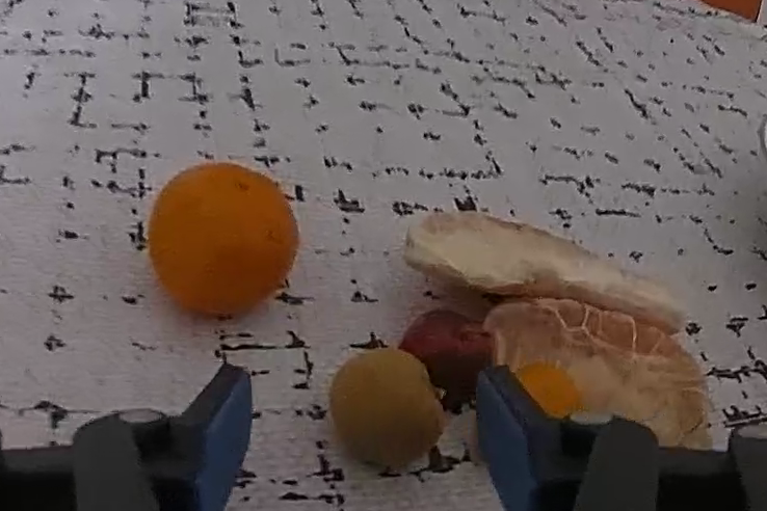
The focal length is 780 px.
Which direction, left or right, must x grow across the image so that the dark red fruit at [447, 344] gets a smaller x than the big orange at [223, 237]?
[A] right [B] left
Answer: B
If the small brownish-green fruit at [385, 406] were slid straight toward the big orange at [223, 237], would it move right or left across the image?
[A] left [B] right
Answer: A
